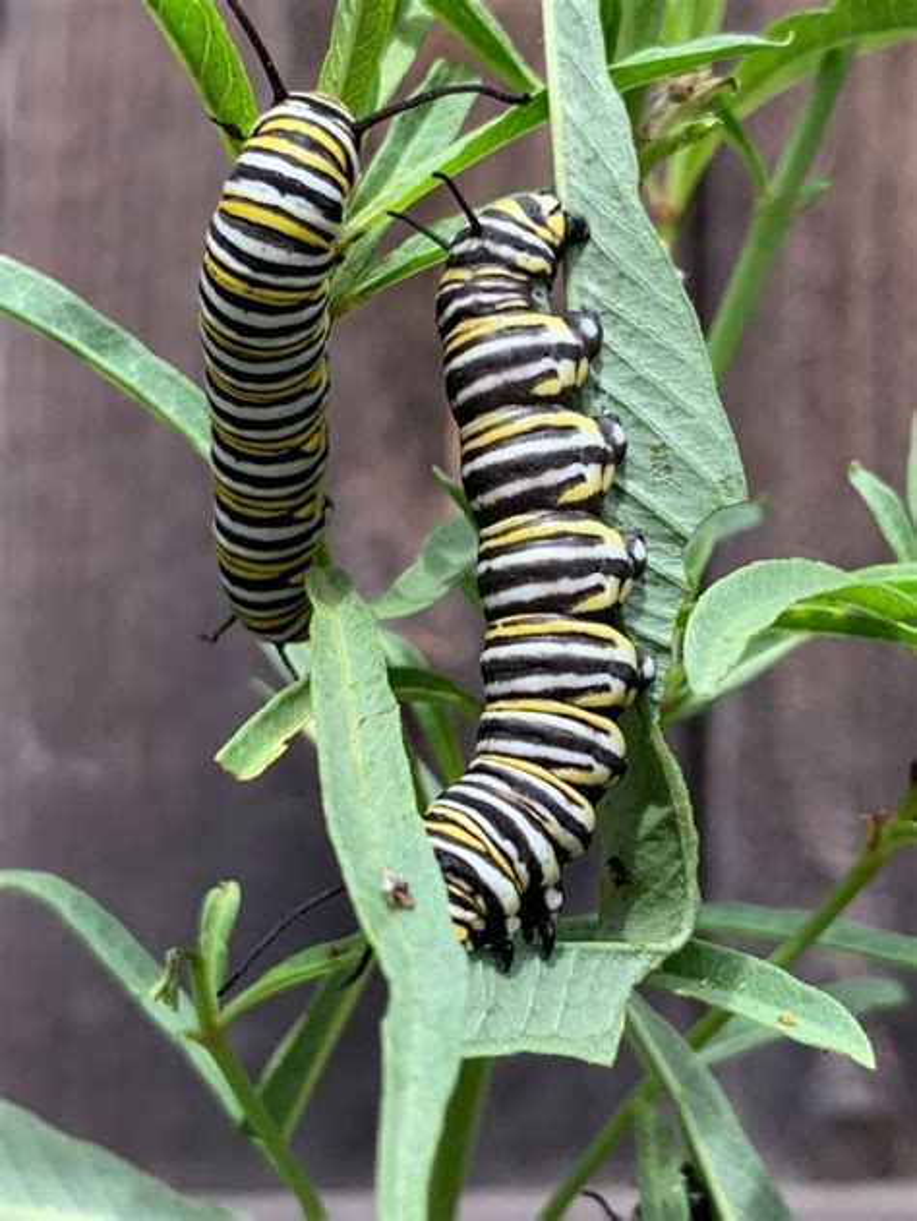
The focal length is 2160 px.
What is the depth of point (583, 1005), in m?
0.107
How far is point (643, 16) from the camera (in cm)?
12.8
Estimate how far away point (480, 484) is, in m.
0.124
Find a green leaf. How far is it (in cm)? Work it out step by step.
Location: (513, 130)
Edge pixels: (347, 223), (769, 45)
Size in pixels = sqrt((769 - 347)**2 + (223 - 45)**2) = 458 px
Actual size ~ 2.5 cm
Depth = focal length * actual size / size in pixels = 2160 * 2.5 / 458 = 11.8 cm
